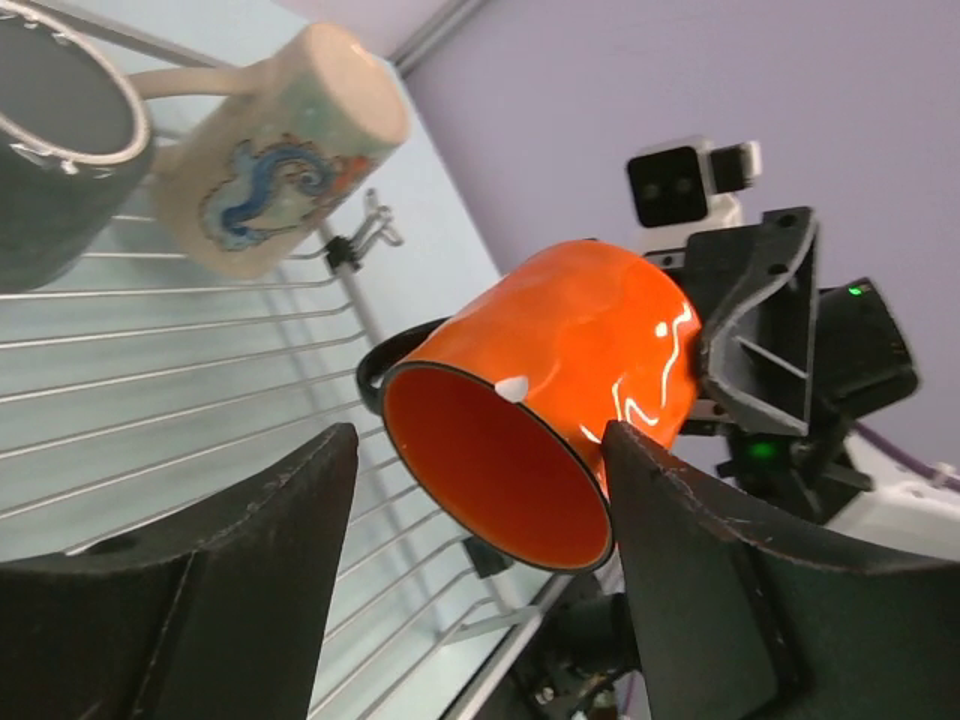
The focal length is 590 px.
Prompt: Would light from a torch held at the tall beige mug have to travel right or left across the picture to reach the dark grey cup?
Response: left

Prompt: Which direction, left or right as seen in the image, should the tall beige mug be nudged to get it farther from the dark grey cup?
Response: right

